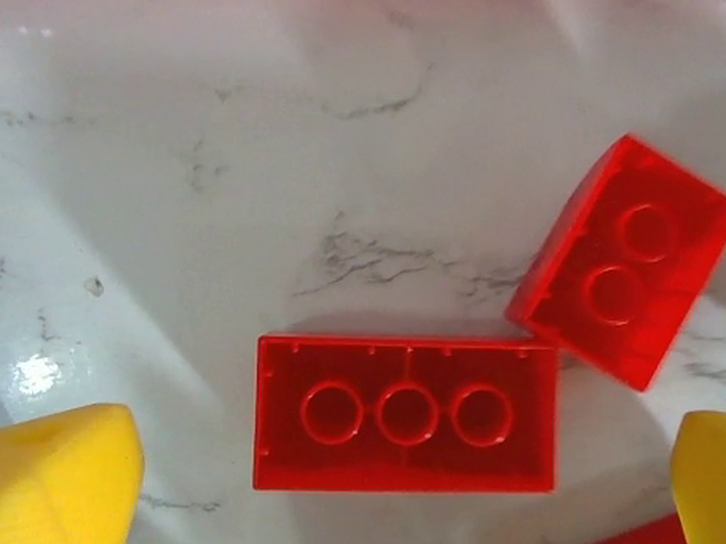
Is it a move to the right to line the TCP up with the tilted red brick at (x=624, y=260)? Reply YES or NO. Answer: YES.
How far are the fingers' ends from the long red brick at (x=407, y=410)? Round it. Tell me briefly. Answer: Approximately 4 cm.
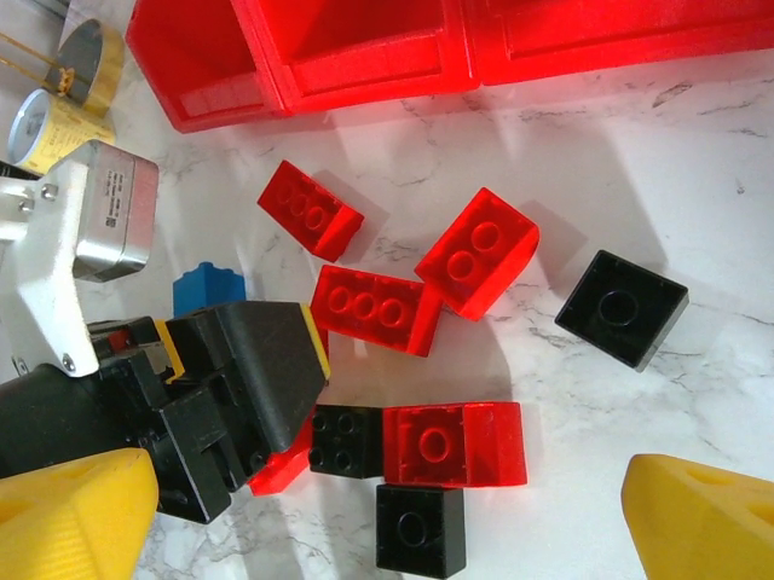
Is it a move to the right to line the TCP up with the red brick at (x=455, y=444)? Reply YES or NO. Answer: YES.
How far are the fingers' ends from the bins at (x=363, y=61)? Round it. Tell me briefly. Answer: Approximately 21 cm.
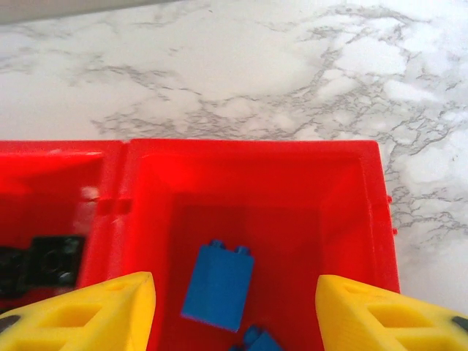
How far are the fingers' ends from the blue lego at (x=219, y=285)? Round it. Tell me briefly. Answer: Approximately 7 cm.
